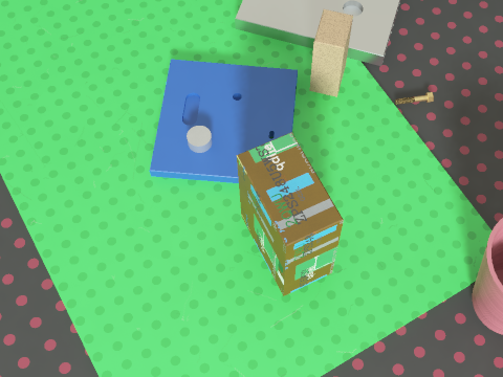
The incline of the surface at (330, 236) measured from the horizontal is 90 degrees.
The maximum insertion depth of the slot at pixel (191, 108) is 0.4 cm.
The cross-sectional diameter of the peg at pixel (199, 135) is 1.9 cm.
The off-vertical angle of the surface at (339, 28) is 90 degrees.
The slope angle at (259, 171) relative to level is 0 degrees.
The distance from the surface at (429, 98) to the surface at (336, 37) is 10.5 cm.
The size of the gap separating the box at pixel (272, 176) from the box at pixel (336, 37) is 10.0 cm.
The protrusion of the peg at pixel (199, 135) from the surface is 1.0 cm.
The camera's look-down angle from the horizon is 63 degrees.
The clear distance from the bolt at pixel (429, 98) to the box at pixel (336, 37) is 4.8 cm.
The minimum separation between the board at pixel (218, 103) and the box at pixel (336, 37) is 1.1 cm.
